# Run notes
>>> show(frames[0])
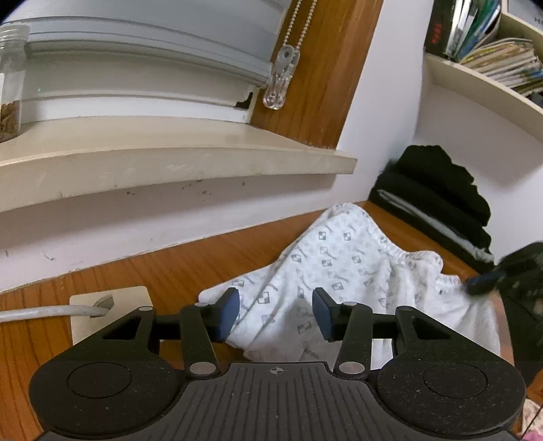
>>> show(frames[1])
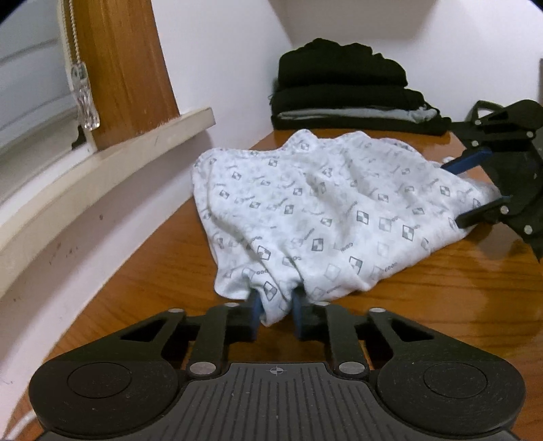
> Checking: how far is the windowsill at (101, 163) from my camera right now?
Roughly 18.0 cm from the viewpoint.
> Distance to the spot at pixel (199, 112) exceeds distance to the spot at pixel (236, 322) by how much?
Roughly 19.8 cm farther from the camera.
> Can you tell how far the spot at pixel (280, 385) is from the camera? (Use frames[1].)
5.2 cm.
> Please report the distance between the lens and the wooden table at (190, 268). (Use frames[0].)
I'd estimate 21.4 cm.
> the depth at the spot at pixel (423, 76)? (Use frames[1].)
About 58.1 cm.
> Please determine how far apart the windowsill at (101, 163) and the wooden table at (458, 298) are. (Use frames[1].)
About 30.0 cm, straight-line.
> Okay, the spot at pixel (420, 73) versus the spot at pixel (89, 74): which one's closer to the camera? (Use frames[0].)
That's the spot at pixel (89, 74).
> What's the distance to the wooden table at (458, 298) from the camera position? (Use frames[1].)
It's about 13.8 cm away.
